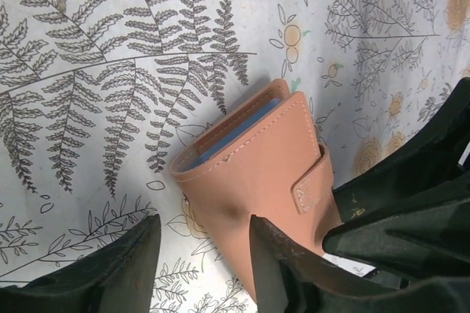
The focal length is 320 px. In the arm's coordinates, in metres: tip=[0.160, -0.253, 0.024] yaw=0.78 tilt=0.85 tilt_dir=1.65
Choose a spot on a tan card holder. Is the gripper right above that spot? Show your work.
Tan card holder: pixel (266, 178)
Where the gripper would land: (200, 221)
Gap right in the picture ≈ 0.029 m
Gap up in the picture ≈ 0.019 m
Picture right, in the arm's axes = (cos(yaw), sin(yaw)) = (cos(0.78), sin(0.78)) = (0.711, 0.703)
Picture up, in the arm's axes = (-sin(yaw), cos(yaw)) = (-0.703, 0.711)
Move = gap right · picture right + gap up · picture up = 0.029 · (0.711, 0.703) + 0.019 · (-0.703, 0.711) = (0.007, 0.034) m
New position = tip + move = (0.160, -0.253) + (0.007, 0.034) = (0.167, -0.219) m
Length of the move = √(0.007² + 0.034²) = 0.035 m
Lined up (within 0.02 m)? 0.035 ≥ 0.02, so no
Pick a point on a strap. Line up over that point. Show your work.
Strap: pixel (311, 187)
Where the gripper would land: (200, 221)
Gap right in the picture ≈ 0.062 m
Gap up in the picture ≈ 0.010 m
Picture right, in the arm's axes = (cos(yaw), sin(yaw)) = (cos(0.78), sin(0.78)) = (0.711, 0.703)
Picture up, in the arm's axes = (-sin(yaw), cos(yaw)) = (-0.703, 0.711)
Move = gap right · picture right + gap up · picture up = 0.062 · (0.711, 0.703) + 0.010 · (-0.703, 0.711) = (0.037, 0.051) m
New position = tip + move = (0.160, -0.253) + (0.037, 0.051) = (0.197, -0.202) m
Length of the move = √(0.037² + 0.051²) = 0.063 m
Lined up before moving (within 0.02 m)? 0.063 ≥ 0.02, so no
